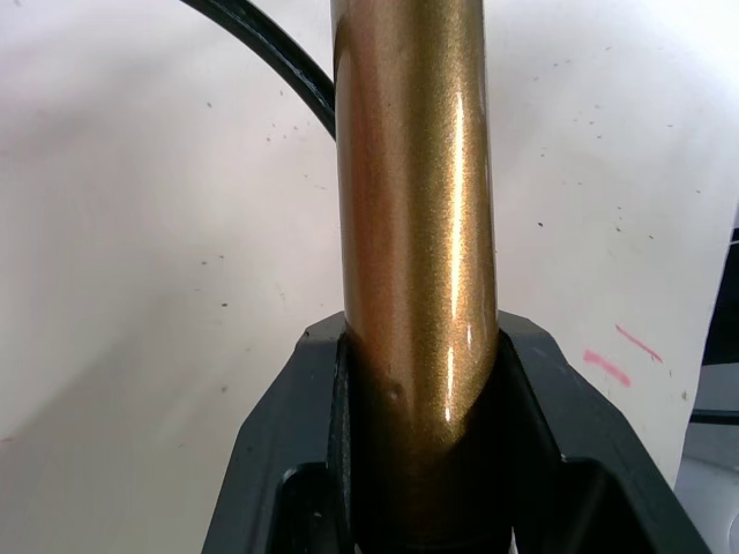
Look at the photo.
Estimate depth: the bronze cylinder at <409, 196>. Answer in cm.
7.0 cm.

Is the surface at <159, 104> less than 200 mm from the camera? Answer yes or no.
Yes.

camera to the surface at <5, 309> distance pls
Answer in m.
0.125 m.

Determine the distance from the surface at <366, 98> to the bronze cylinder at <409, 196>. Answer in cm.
1.8 cm.

